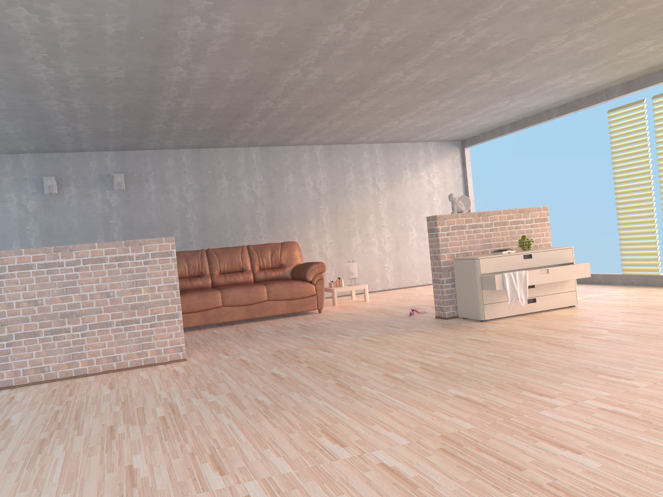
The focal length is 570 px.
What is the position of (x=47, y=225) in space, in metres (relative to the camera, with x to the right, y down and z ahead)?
(-3.86, -0.31, 7.80)

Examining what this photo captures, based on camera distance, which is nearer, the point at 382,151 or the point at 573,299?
the point at 573,299

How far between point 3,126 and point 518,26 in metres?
5.32

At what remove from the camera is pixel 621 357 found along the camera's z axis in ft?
11.6

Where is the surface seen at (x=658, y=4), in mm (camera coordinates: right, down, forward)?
(2522, -1883, 4425)

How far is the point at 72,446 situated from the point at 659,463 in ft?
8.38

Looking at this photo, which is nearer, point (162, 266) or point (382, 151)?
point (162, 266)

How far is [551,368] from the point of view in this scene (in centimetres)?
344

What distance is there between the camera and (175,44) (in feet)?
14.2

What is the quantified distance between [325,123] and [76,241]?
3800 mm

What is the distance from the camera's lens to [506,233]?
6.07 m

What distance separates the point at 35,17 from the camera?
363 centimetres

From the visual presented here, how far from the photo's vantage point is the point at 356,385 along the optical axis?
3.49m

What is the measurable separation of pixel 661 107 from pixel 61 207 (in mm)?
7659

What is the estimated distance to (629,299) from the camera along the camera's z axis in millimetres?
5934

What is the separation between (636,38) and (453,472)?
4772mm

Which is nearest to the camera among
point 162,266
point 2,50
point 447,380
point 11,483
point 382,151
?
point 11,483

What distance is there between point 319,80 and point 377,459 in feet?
13.7

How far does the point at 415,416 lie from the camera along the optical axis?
109 inches

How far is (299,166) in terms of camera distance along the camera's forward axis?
9.11 m

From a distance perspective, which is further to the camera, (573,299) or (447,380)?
(573,299)

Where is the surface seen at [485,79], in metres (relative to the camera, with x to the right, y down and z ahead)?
(1.65, -1.81, 6.15)

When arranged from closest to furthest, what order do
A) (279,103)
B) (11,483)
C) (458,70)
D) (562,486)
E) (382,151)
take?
(562,486)
(11,483)
(458,70)
(279,103)
(382,151)
